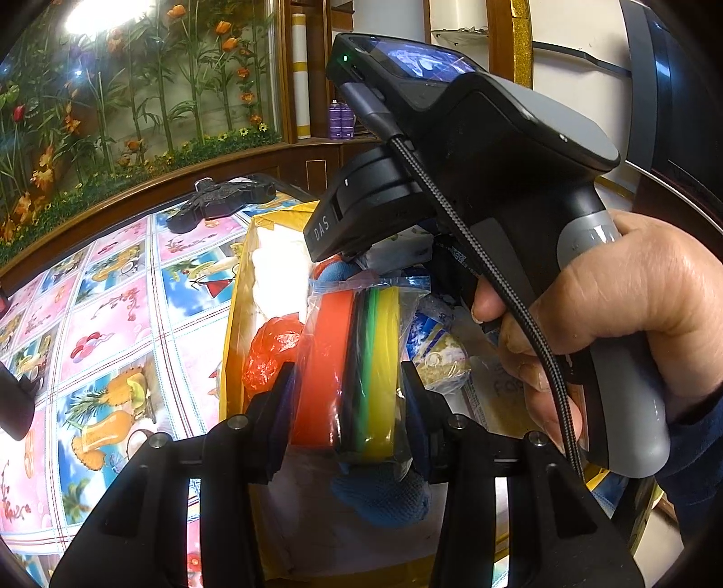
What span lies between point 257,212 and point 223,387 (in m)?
0.36

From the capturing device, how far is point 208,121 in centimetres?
101.3

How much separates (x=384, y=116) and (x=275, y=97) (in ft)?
4.76

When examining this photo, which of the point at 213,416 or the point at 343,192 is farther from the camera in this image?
the point at 213,416

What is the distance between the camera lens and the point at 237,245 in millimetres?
327

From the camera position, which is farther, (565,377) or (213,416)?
(213,416)

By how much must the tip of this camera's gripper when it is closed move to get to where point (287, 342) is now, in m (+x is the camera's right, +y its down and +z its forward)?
(-0.031, -0.011, 0.012)

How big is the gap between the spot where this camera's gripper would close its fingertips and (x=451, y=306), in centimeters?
7.7

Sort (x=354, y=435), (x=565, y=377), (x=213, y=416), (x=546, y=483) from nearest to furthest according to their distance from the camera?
(x=546, y=483), (x=565, y=377), (x=354, y=435), (x=213, y=416)

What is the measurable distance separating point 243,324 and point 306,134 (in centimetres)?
153.4

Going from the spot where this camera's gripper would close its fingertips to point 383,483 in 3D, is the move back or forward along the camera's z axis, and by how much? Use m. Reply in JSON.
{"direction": "back", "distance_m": 0.030}

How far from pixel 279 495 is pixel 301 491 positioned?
1.2cm

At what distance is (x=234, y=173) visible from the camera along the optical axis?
1.13 metres

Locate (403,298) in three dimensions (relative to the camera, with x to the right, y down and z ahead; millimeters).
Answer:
(27, 1, 134)

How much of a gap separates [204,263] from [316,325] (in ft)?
0.78

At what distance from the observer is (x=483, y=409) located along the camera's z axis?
0.428 feet

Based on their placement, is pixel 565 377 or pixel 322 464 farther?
pixel 322 464

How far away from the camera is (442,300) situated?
0.17 m

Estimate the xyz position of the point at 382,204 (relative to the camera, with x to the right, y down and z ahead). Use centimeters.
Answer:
(1.0, -2.7, 7.7)

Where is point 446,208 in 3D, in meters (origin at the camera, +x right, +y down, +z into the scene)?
(0.025, -0.022, 0.064)

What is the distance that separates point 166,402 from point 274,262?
138mm

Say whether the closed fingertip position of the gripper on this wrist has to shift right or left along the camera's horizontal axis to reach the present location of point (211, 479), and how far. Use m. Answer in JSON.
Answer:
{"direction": "left", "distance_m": 0.033}

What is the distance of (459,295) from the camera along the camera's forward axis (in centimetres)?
16.9

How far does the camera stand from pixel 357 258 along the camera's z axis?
0.17 m

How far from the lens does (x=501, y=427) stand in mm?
120

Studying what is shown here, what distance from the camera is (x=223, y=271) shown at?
0.921 feet

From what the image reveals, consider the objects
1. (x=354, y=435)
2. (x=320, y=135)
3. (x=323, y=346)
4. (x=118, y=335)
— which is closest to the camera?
(x=354, y=435)
